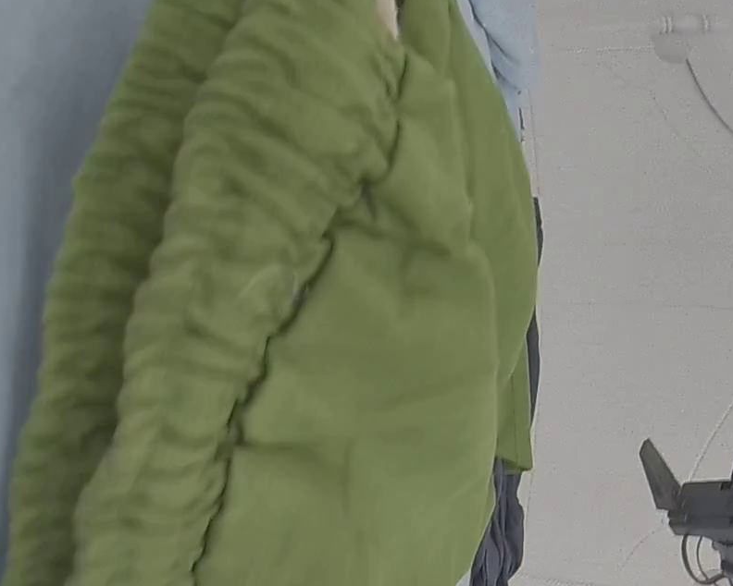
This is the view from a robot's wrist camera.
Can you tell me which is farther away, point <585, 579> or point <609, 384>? point <609, 384>
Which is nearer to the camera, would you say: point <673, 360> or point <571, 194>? point <673, 360>
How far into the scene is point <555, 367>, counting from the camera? 95.2 centimeters
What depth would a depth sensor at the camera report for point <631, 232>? 99.4 centimeters
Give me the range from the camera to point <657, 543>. 76.5 centimeters
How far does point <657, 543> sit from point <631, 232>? 60.2 centimeters
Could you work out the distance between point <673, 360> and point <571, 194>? 40.6 centimeters
